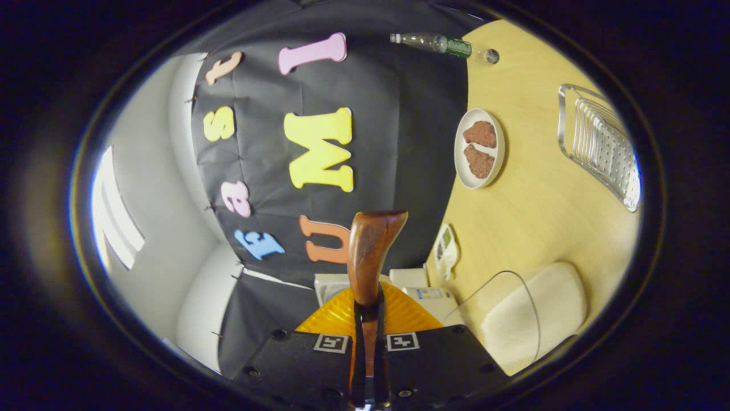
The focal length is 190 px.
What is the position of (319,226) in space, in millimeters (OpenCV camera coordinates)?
(-213, 95, 819)

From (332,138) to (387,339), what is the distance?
679 millimetres

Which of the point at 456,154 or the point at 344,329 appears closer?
the point at 344,329

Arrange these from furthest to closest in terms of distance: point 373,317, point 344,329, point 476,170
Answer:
1. point 476,170
2. point 373,317
3. point 344,329

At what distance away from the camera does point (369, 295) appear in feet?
0.346

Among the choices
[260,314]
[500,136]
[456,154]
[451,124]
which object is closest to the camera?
[500,136]

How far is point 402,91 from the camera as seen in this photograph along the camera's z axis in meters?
0.473

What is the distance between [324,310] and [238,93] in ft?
3.229

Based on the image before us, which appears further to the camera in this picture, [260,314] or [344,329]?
[260,314]

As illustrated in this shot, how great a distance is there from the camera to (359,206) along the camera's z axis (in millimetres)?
740

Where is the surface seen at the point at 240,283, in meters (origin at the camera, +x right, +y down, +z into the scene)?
(-0.956, 0.645, 1.036)

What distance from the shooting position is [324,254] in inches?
33.61

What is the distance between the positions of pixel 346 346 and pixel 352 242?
0.061m

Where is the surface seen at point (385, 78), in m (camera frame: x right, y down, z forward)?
(0.065, -0.484, 0.451)

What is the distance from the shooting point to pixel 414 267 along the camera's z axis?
760 millimetres

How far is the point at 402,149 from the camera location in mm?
593

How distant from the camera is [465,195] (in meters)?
0.458

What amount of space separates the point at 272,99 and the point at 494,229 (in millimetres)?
885

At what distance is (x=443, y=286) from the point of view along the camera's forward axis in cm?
51.7

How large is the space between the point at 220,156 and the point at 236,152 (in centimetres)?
15.1

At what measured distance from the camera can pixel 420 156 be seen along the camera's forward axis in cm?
59.5

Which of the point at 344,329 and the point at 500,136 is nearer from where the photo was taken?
the point at 344,329

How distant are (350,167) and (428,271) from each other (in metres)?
0.596
